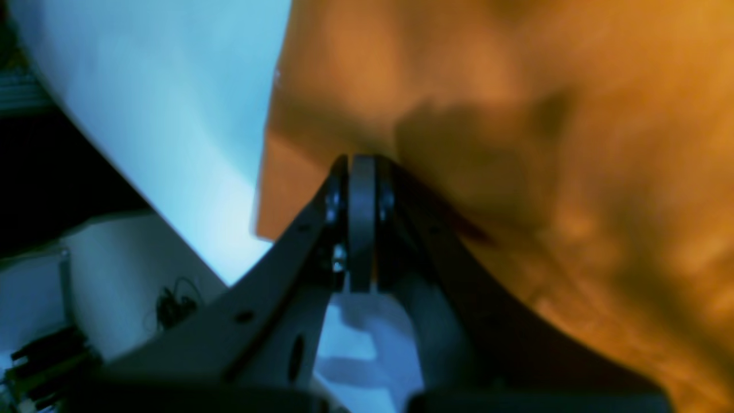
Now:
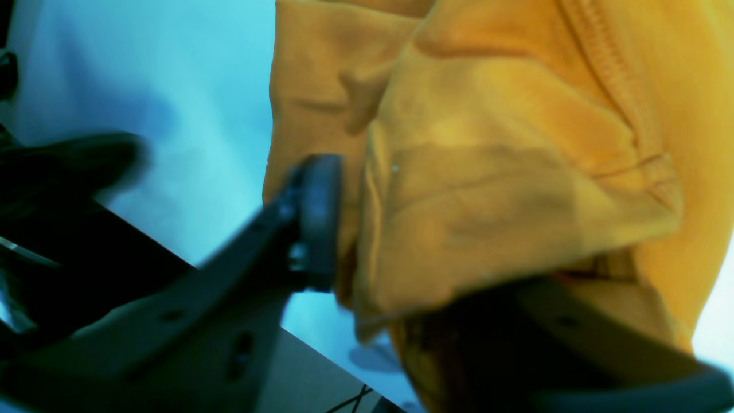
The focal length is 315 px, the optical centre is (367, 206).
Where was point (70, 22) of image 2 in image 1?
out of view
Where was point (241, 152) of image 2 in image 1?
[254, 66]
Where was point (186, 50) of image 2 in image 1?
out of view
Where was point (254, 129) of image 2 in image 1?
[282, 30]
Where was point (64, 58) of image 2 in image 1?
out of view
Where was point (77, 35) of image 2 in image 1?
out of view
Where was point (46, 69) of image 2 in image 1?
out of view
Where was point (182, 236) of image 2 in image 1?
[159, 172]
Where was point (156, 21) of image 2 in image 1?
out of view
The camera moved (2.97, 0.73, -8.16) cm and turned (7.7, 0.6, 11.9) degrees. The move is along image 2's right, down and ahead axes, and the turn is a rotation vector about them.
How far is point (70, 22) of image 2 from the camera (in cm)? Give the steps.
Same point in image 1: out of view, so can't triangulate
Depth by eye ≈ 31.0 cm
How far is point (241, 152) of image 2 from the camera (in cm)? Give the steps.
Same point in image 1: (254, 66)
Lens distortion: small
Corrected for the turn = (254, 66) rotated by (-7.7, -0.6, -11.9) degrees = (234, 138)
Disparity in y = 138 - 152 = -14 px
Pixels from centre = 138 - 206 = -68 px
Depth = (focal length × move down - pixels from centre × move ahead) / disparity = (315 × 0.73 - (-68) × (-8.16)) / (-14) = (229.95 - 554.88) / (-14) = -324.93 / (-14) = 23.2 cm
